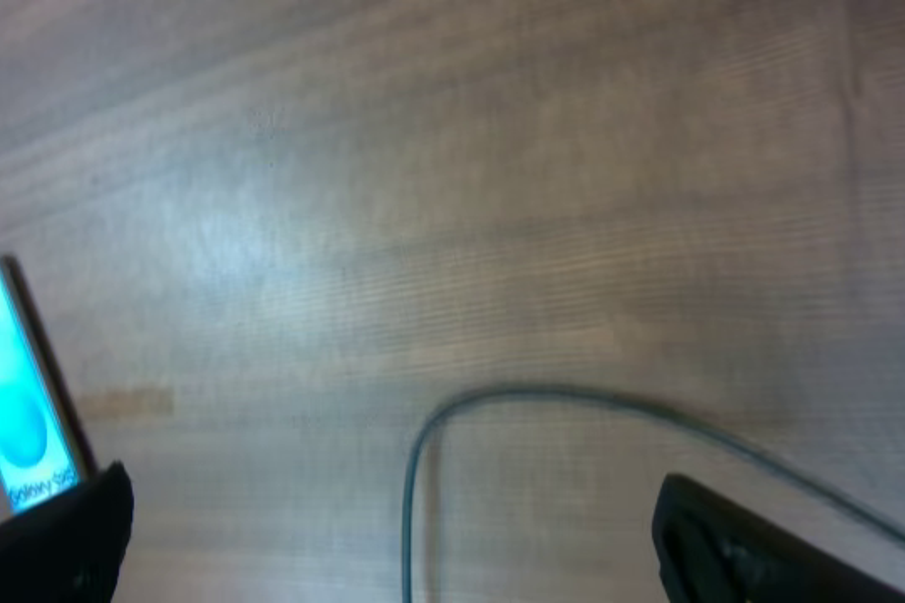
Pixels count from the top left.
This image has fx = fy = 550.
Horizontally, the phone is offset from the gripper to the left.
The gripper's remaining advance to be level with the phone is 7.7 inches.
